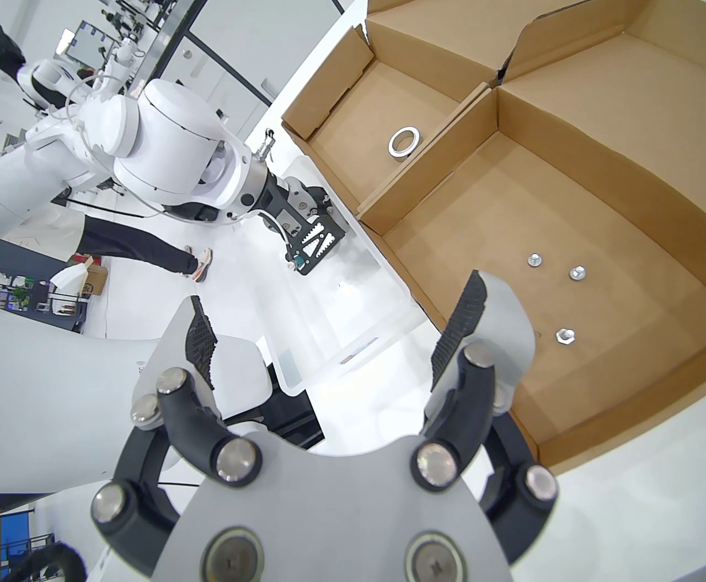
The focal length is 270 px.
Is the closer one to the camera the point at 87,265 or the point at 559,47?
the point at 559,47

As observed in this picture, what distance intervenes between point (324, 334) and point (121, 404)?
294 millimetres

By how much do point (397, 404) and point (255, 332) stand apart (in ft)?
4.726

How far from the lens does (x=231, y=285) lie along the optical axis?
1907 millimetres

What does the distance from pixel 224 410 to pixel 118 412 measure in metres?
0.142

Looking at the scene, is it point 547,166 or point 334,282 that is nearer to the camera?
point 547,166

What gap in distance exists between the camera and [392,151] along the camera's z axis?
405mm

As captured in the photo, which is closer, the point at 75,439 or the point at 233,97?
the point at 75,439

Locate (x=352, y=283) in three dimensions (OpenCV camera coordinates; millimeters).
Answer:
(17, 4, 413)

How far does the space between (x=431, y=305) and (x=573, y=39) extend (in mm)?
322

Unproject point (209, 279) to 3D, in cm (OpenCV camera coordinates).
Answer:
(-103.7, -1.4, 210.8)

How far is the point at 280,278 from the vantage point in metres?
0.505

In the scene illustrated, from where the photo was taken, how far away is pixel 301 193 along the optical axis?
0.347 m

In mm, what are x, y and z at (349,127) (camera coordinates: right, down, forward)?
(17, -287, 489)

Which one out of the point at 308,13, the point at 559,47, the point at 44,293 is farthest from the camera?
the point at 44,293

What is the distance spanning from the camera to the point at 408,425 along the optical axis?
0.320 meters

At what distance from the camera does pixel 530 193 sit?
0.292 metres

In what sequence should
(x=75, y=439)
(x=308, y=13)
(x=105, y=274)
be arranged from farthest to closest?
1. (x=105, y=274)
2. (x=308, y=13)
3. (x=75, y=439)

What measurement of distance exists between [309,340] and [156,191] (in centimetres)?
28.8

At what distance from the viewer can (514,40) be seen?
0.282 metres

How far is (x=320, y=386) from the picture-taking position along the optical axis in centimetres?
41.0

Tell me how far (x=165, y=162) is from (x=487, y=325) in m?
0.295

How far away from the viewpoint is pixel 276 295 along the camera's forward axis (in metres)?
0.460
